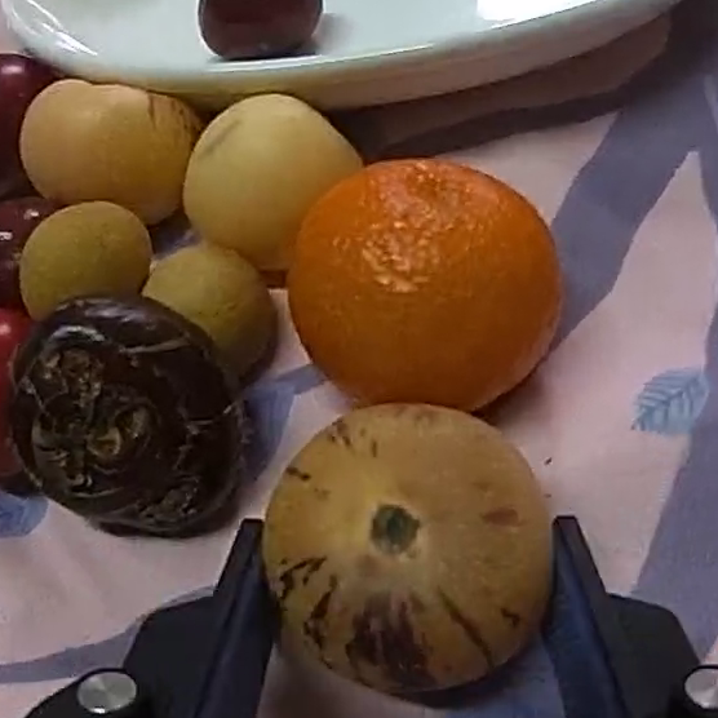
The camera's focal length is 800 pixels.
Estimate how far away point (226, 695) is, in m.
0.08
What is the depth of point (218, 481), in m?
0.13
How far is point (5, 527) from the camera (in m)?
0.14
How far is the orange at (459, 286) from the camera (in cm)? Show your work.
Real size: about 4.6 cm
Edges: (289, 273), (562, 294)
Apparent size = sqrt((562 - 289)^2 + (294 - 273)^2) = 274 px
Distance from the camera = focal length * real size / apparent size = 800 * 4.6 / 274 = 13.4 cm
